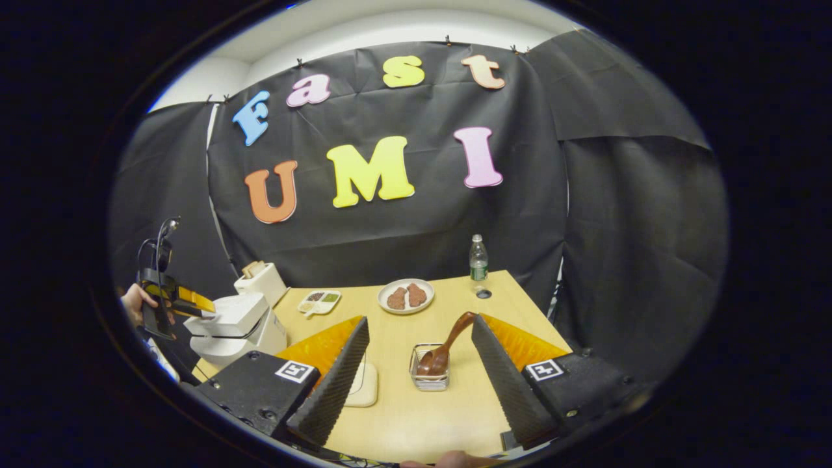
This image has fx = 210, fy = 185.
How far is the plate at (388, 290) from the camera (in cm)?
76.5
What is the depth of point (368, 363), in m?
0.431
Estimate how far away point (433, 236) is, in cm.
89.7
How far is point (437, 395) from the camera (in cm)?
31.1
